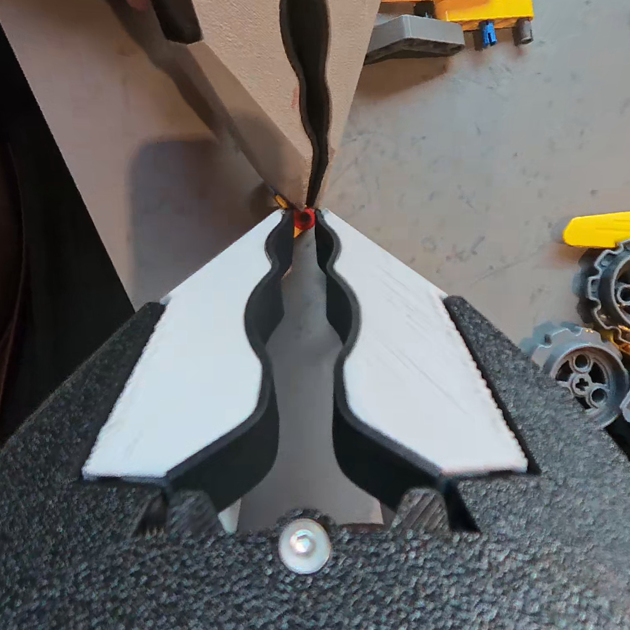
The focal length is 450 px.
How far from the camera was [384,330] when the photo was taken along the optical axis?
0.09 m

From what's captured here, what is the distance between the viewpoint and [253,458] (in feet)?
0.24

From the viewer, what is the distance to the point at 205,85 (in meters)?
0.10

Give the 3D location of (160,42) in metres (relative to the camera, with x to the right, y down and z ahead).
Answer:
(-0.055, -0.098, 0.148)

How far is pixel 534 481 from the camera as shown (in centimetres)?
6.7

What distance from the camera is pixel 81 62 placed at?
0.14 m

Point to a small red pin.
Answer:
[303,218]

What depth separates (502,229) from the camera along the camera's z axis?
0.555 feet

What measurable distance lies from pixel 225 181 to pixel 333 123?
0.166ft

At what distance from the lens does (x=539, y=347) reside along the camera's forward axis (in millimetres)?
165

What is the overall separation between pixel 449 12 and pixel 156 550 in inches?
6.95

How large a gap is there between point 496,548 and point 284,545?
0.03m

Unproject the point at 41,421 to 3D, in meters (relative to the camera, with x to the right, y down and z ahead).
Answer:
(-0.043, 0.016, 0.072)

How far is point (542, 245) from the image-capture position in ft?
0.56
